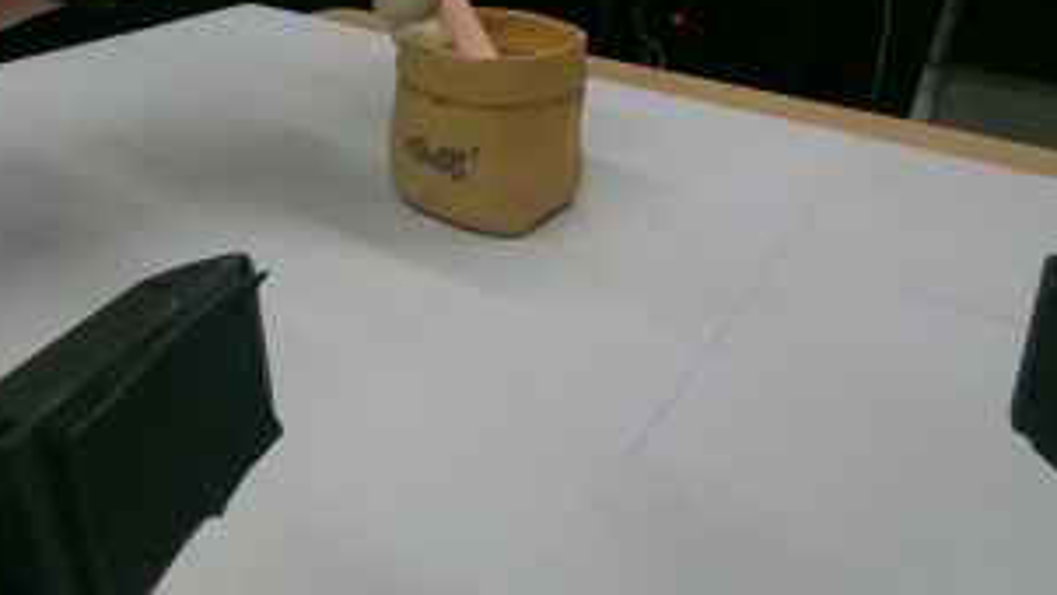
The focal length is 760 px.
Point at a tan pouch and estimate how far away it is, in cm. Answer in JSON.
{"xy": [488, 113], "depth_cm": 29.0}
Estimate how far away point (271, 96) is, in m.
0.46
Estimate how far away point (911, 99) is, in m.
1.63
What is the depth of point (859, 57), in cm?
165.8
